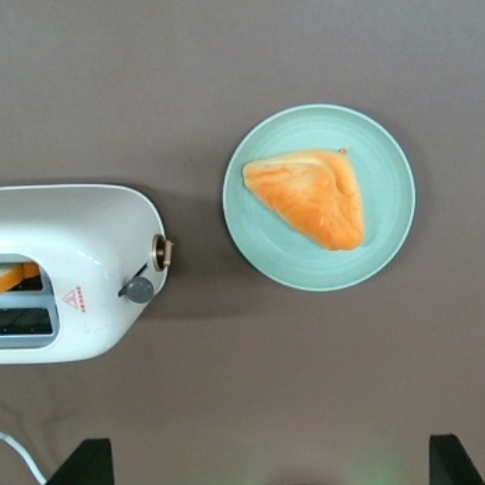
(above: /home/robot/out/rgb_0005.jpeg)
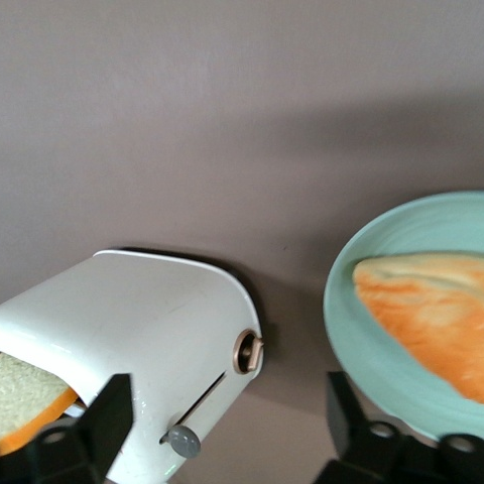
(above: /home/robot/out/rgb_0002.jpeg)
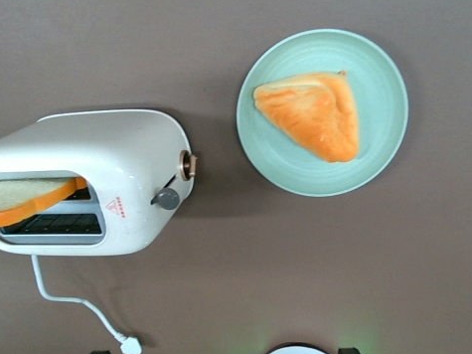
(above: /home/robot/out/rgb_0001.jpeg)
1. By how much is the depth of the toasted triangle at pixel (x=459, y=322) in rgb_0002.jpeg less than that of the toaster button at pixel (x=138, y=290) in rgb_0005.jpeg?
0.232 m
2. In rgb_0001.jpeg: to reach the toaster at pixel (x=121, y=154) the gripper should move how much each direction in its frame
Left by 0.121 m, up by 0.083 m and forward by 0.235 m
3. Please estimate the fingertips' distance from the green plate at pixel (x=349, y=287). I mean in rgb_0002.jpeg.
0.169 m
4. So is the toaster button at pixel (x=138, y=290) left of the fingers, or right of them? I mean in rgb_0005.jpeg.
Left
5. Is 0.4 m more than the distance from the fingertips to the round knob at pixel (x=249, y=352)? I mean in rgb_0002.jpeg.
Yes
